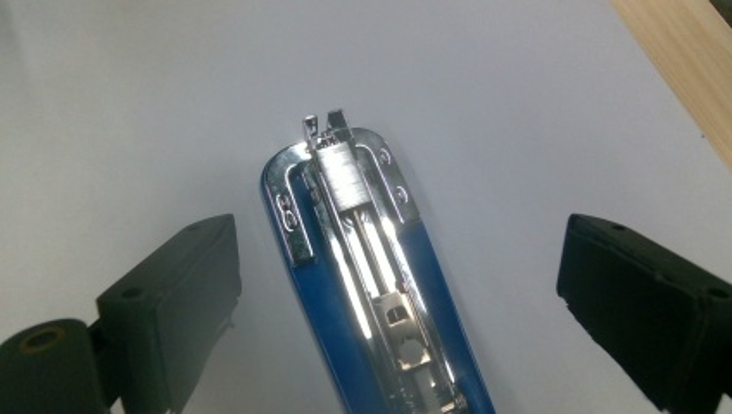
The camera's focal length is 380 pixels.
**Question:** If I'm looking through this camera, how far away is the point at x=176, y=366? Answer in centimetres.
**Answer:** 6.4 cm

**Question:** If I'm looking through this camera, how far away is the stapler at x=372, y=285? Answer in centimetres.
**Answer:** 12.5 cm

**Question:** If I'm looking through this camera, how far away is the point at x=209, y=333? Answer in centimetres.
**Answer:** 7.7 cm

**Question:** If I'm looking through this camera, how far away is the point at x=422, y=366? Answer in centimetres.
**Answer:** 11.6 cm

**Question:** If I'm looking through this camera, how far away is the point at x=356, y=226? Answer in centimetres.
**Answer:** 12.9 cm

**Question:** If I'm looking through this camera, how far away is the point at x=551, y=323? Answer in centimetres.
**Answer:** 15.6 cm

